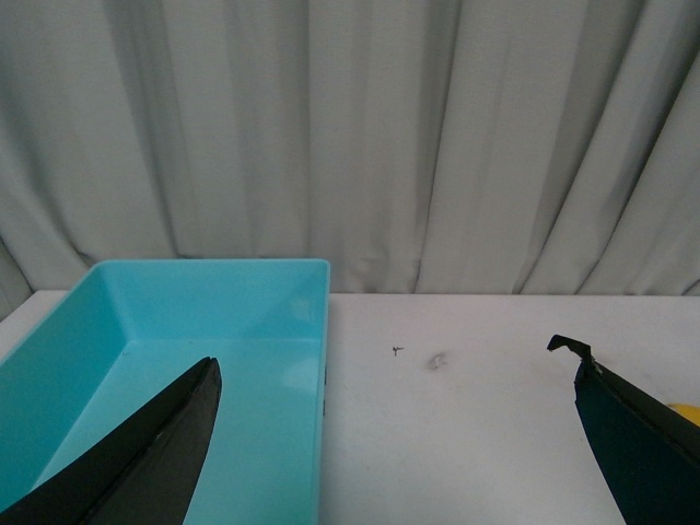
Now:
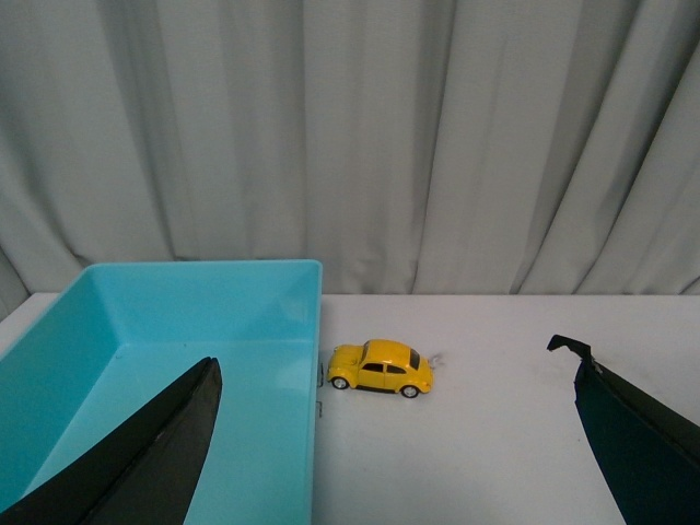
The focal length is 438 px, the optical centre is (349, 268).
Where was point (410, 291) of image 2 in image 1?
[413, 290]
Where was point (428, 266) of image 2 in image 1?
[431, 265]
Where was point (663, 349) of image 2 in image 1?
[664, 350]
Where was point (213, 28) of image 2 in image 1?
[220, 29]
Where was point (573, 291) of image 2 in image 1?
[575, 291]
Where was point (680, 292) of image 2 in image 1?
[682, 293]
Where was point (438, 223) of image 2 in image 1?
[441, 223]
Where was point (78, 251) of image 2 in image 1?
[82, 248]
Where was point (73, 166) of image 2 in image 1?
[79, 165]
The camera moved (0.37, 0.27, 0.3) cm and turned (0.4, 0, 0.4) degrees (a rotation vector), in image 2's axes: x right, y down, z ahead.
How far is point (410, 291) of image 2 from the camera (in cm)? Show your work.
Same point in image 1: (413, 290)
Lens distortion: small
With the camera's turn undone = (413, 290) rotated by (-0.4, 0, -0.4) degrees = (413, 293)
Disparity in x = 413 - 410 = 3 px, too small to triangulate
Depth by eye ~ 58.6 cm
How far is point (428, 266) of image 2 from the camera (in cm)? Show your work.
Same point in image 1: (431, 265)
Lens distortion: small
With the camera's turn undone = (431, 265) rotated by (-0.4, 0, -0.4) degrees = (431, 267)
Disparity in x = 431 - 428 = 3 px, too small to triangulate
Depth by eye ~ 55.5 cm
